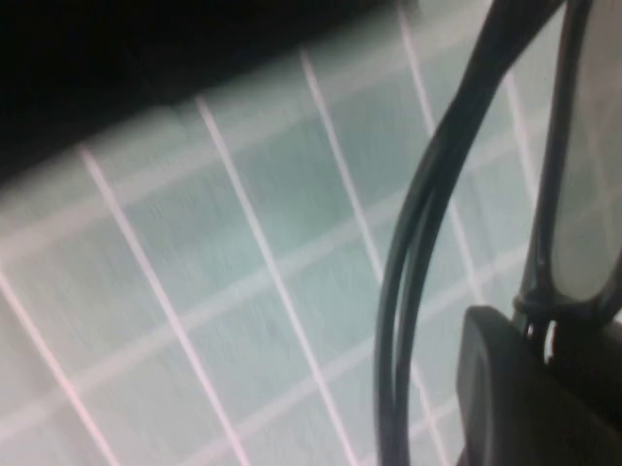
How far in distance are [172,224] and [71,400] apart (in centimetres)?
6.6

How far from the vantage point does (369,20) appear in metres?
0.21

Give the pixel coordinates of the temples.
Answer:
(418,244)

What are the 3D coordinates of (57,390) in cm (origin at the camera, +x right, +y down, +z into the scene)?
(-7.9, 4.9, 19.1)

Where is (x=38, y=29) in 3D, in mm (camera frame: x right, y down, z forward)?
(-76, -61, 170)

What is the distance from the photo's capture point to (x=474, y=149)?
0.24 m

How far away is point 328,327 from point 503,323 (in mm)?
129

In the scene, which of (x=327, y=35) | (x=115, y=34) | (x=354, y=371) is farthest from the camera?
(x=354, y=371)

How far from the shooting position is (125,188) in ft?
0.62

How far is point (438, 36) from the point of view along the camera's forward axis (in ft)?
0.74

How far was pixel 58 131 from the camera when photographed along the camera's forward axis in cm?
17.7

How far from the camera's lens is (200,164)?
197 mm

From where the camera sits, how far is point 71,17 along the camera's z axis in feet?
0.57

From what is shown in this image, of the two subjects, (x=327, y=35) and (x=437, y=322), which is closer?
(x=327, y=35)

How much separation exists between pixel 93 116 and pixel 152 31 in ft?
0.11

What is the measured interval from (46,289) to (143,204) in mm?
40

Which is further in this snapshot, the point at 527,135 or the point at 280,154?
the point at 527,135

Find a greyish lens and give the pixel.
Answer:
[587,214]

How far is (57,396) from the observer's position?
19.1 cm
